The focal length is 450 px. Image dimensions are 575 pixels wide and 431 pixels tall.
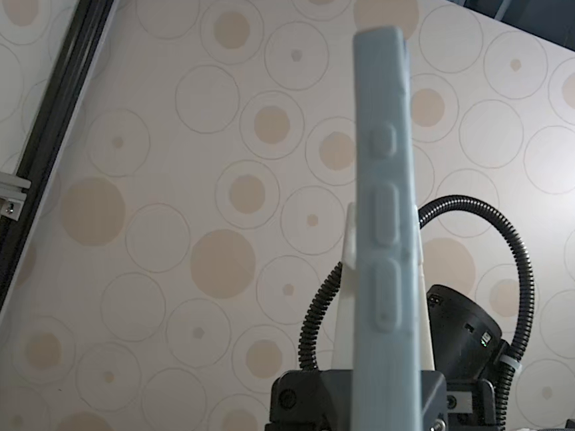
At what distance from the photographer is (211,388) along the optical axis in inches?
28.83

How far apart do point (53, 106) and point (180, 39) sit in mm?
219

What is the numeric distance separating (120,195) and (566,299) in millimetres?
744

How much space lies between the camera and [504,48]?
0.722 meters

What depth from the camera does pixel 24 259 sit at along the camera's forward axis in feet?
2.679

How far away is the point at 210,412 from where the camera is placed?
728 millimetres

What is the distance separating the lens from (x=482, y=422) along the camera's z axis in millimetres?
182

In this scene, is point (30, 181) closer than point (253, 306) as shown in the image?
No

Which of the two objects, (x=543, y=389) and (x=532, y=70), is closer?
(x=543, y=389)

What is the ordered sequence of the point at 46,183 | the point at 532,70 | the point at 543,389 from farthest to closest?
the point at 46,183 > the point at 532,70 > the point at 543,389

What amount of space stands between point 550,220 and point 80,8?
0.815 metres

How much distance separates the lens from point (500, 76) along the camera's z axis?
71.7 centimetres

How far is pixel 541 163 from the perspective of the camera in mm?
685

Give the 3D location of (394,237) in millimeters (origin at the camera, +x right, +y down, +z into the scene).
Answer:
(19, 4, 76)

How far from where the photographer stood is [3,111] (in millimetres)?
757

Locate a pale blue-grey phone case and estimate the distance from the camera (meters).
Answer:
(383, 288), 0.073 meters

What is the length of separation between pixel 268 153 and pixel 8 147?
14.89 inches

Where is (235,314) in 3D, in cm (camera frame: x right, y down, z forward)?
(-7.9, 15.3, 74.0)
